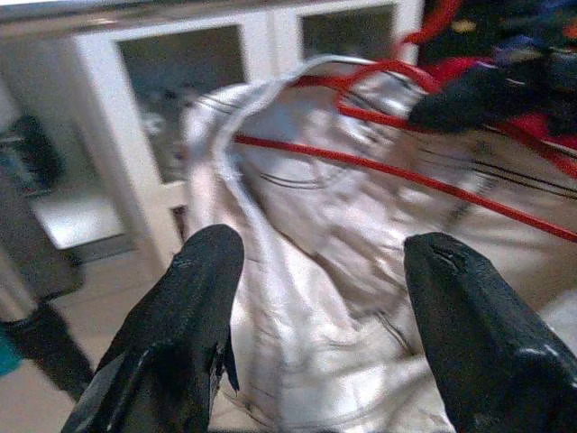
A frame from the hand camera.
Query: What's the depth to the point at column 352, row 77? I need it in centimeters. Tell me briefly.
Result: The estimated depth of the point at column 352, row 77 from the camera is 24.7 cm.
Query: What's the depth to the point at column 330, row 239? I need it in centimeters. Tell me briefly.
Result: The estimated depth of the point at column 330, row 239 from the camera is 34.5 cm.
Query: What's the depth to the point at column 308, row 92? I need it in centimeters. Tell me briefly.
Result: The estimated depth of the point at column 308, row 92 from the camera is 28.4 cm.
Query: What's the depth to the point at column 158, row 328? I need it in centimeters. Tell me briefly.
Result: The estimated depth of the point at column 158, row 328 from the camera is 6.2 cm.
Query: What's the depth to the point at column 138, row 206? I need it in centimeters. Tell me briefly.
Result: The estimated depth of the point at column 138, row 206 from the camera is 82.9 cm.
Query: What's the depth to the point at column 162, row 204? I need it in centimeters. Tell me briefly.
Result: The estimated depth of the point at column 162, row 204 from the camera is 85.0 cm.
